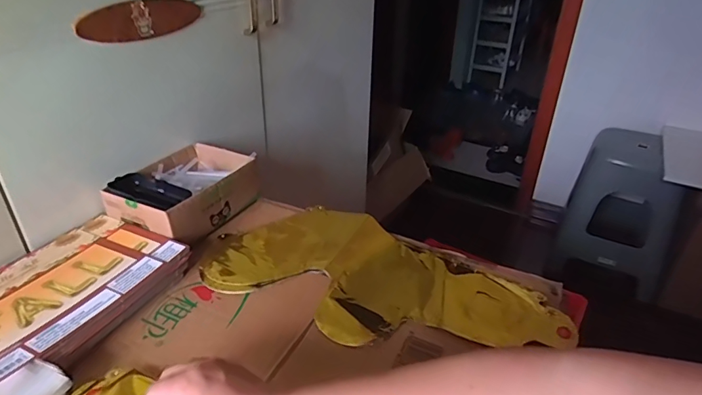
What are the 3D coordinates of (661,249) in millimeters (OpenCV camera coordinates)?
(1278, 215, 1881)

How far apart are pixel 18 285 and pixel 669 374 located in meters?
0.618

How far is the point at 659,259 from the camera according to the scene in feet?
6.226

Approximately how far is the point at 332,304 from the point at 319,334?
4.4 cm

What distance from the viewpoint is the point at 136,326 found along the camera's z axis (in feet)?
1.674

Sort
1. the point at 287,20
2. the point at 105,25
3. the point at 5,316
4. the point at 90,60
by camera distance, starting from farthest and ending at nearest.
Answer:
the point at 287,20 > the point at 90,60 > the point at 105,25 > the point at 5,316

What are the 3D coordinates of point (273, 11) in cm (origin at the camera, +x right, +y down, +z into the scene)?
(-14.4, -34.4, 84.6)

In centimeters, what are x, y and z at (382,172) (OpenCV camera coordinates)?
(14.9, -12.1, 219.1)

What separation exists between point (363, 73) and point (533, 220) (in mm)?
1641

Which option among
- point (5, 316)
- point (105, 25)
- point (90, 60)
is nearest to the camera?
point (5, 316)

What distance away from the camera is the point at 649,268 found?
192.3cm

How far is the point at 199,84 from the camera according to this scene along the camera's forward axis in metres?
0.852

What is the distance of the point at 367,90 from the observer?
1286mm

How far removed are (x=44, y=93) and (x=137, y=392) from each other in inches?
23.28

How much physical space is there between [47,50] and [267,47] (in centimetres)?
35.9

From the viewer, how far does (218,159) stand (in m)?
0.759

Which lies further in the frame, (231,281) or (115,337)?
(231,281)

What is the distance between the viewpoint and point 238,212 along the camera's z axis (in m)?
0.711

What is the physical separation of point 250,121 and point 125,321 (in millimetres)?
502

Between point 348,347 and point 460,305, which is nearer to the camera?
point 348,347

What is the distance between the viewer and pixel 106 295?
50.5 cm

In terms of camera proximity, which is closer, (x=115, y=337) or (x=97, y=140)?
(x=115, y=337)

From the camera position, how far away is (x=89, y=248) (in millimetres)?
576
